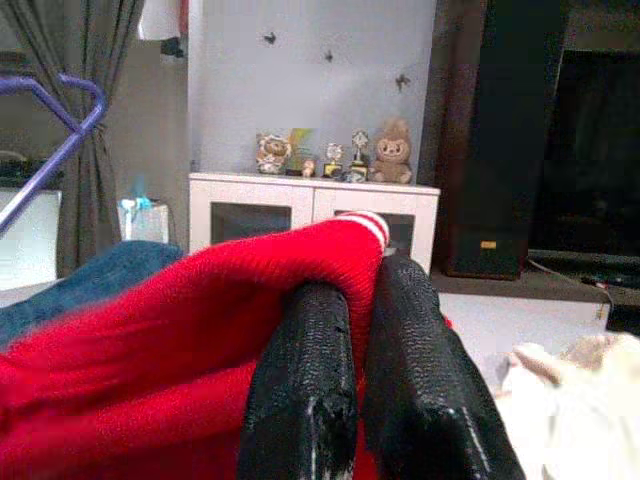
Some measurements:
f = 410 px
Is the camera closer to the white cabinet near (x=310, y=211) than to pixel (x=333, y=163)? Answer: yes
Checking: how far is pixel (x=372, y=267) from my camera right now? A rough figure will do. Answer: approx. 8 cm
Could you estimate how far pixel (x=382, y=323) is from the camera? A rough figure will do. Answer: approx. 7 cm
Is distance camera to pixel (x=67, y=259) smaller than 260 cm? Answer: yes
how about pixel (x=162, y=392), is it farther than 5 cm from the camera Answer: yes
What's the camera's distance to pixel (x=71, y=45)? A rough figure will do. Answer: approx. 134 cm
